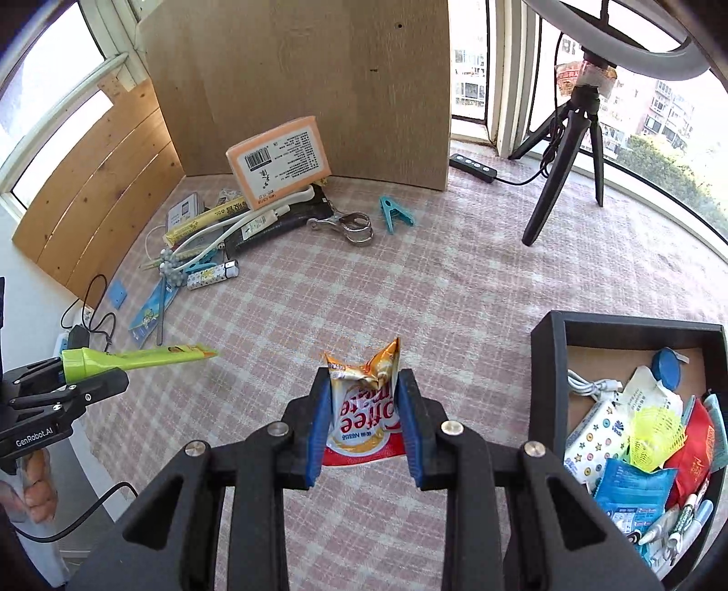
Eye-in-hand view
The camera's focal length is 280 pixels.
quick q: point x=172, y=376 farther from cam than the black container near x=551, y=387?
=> yes
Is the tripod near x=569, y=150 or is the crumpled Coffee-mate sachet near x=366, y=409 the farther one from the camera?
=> tripod
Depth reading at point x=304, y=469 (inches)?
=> 2.5
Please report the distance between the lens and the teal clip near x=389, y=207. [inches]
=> 12.1
